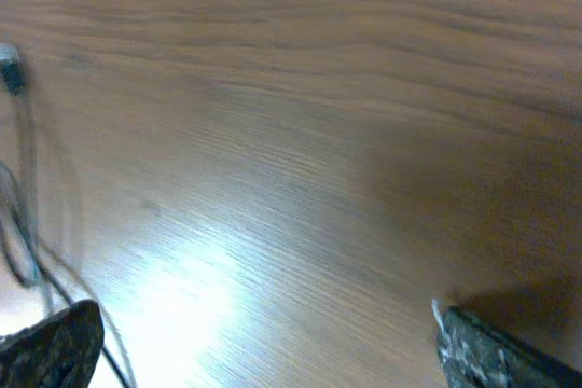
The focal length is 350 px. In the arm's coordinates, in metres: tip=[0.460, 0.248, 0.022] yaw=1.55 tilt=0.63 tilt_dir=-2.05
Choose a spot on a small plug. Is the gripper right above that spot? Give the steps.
Small plug: at (2, 53)
Spot straight below the gripper: (319, 285)
Error right in the picture ≈ -0.236 m
Error up in the picture ≈ 0.103 m
Picture right, in the arm's axes = (cos(yaw), sin(yaw)) = (cos(1.55), sin(1.55)) = (0.021, 1.000)
Picture up, in the arm's axes = (-sin(yaw), cos(yaw)) = (-1.000, 0.021)
Move = error right · picture right + error up · picture up = -0.236 · (0.021, 1.000) + 0.103 · (-1.000, 0.021) = (-0.108, -0.234) m
New position = tip + move = (0.460, 0.248) + (-0.108, -0.234) = (0.352, 0.014) m
Length of the move = √((-0.108)² + (-0.234)²) = 0.258 m
Lined up (within 0.02 m)? 0.258 ≥ 0.02, so no
